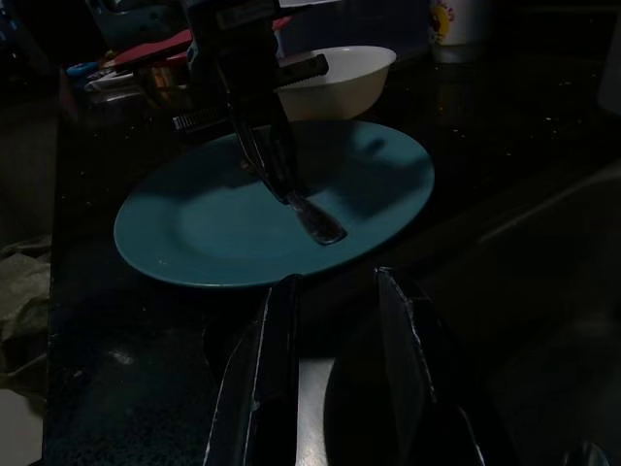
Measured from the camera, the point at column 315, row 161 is 12in away.
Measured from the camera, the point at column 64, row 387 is 7in away.
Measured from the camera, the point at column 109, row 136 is 20in away.
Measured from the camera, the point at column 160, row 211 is 11in away.
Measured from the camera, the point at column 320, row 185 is 11in away.
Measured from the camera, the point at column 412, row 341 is 3in away.
